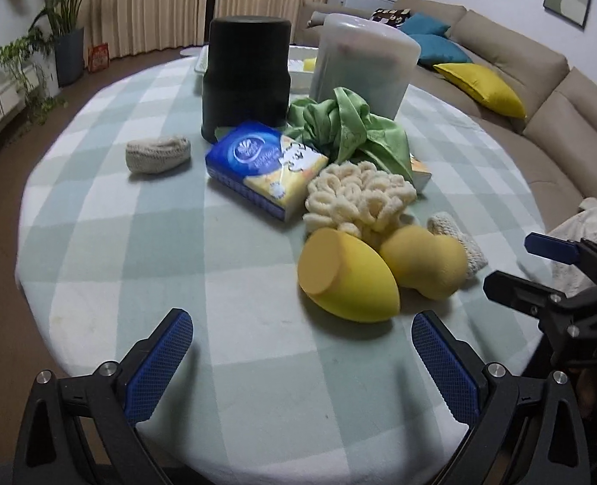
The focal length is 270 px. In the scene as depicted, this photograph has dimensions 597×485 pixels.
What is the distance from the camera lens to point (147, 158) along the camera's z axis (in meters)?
0.17

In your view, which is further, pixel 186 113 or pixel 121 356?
pixel 186 113

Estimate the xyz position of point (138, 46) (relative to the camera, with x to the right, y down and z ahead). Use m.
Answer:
(-1.691, -2.032, 1.842)

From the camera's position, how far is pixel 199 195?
7.06 inches

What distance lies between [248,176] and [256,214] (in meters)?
0.03

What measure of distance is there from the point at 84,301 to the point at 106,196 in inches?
3.53

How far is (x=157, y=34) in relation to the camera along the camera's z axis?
5.952 ft

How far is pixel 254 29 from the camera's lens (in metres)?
0.15

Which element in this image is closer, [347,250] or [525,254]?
[347,250]

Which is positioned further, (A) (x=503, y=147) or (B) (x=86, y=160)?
(A) (x=503, y=147)

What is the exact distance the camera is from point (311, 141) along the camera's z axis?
185mm

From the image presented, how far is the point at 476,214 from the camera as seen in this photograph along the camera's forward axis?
0.22m

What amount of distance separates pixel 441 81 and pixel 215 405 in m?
1.27

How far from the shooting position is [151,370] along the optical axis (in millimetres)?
72

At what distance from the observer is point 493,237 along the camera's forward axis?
20.1 cm

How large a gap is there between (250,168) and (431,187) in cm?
16.9

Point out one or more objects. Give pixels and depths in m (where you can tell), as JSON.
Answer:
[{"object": "checked table", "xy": [139, 237], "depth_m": 0.149}, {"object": "black canister", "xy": [246, 73], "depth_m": 0.174}, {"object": "yellow sponges", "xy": [310, 63]}, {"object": "tan sponge", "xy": [426, 261], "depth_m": 0.128}, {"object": "yellow sponge", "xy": [346, 280], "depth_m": 0.113}]

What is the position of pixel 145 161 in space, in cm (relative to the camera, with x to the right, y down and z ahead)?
(-11.8, -6.2, 17.4)
